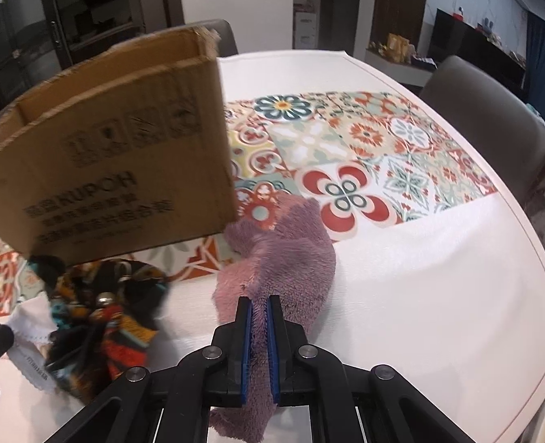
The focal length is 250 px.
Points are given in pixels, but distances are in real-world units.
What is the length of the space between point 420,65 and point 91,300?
9.596ft

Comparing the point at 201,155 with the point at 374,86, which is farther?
the point at 374,86

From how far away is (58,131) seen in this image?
0.094 metres

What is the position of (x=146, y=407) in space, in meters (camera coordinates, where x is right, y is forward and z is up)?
(-0.035, 0.049, -0.052)

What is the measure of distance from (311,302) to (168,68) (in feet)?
0.499

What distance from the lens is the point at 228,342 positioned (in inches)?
3.21

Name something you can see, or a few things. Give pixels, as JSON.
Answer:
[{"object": "fuzzy mauve cloth", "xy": [282, 250]}]

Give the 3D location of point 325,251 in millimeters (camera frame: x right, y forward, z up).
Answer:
(39, 179, -22)

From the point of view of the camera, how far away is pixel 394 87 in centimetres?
46.3

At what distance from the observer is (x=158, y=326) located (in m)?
0.171

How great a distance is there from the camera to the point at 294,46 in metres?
2.966

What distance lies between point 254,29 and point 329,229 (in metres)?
1.425

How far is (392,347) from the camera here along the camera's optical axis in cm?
16.4

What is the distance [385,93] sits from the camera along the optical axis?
43.7 centimetres

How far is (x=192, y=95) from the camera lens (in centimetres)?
11.2

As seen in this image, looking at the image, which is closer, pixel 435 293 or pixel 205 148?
pixel 205 148

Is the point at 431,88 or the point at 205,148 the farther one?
the point at 431,88

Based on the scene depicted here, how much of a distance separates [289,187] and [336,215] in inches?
2.27
